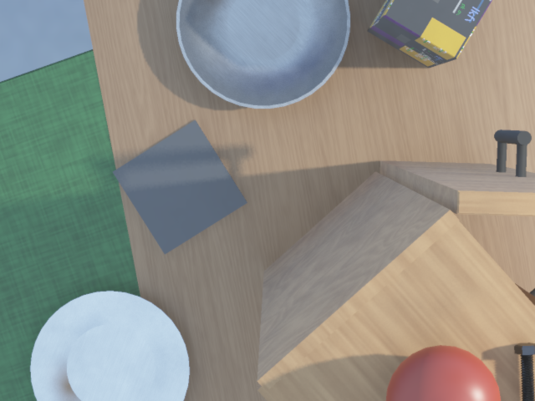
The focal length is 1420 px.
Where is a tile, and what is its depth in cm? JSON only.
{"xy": [180, 187], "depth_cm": 144.2}
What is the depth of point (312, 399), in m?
0.843
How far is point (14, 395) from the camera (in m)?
1.460
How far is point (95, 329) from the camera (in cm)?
145.1
